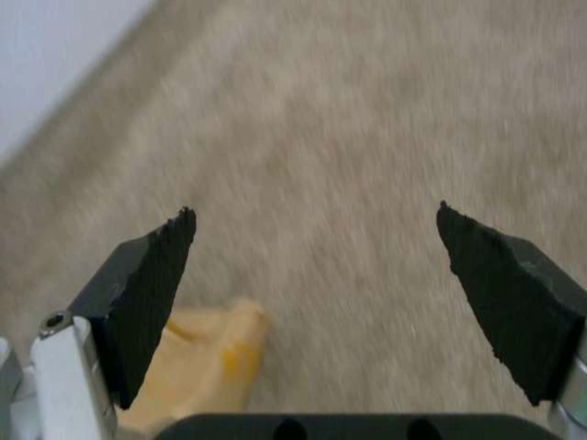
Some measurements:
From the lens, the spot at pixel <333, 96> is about 45.6 cm away.
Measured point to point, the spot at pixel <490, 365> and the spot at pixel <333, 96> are 32.7 cm apart.
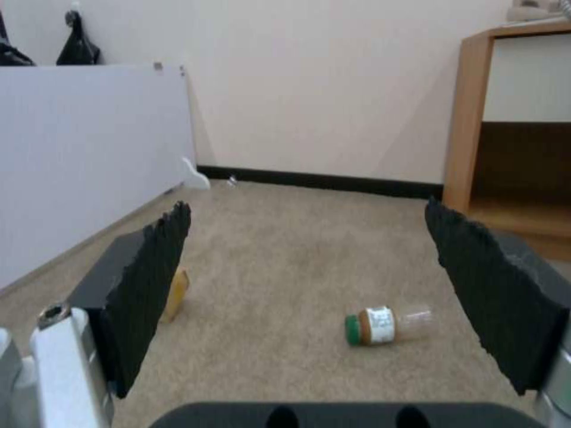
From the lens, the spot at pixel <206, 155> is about 140.6 cm away.
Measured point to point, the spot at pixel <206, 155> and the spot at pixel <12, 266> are 80.3 cm apart.
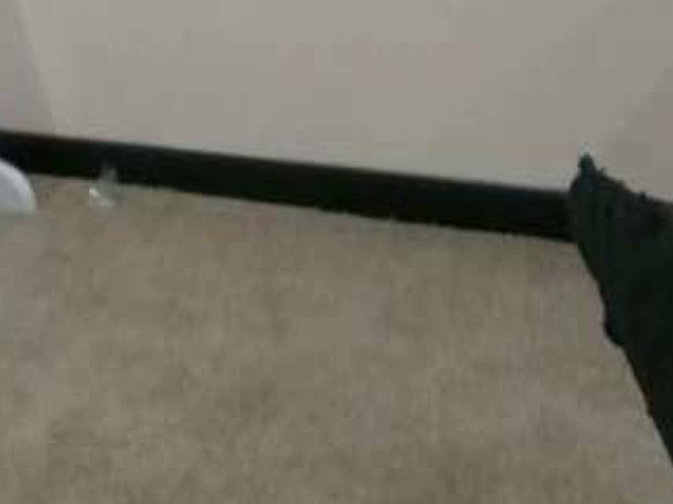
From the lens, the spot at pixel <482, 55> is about 94.3 cm away.
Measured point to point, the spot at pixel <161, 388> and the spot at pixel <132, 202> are 37.2 cm apart.
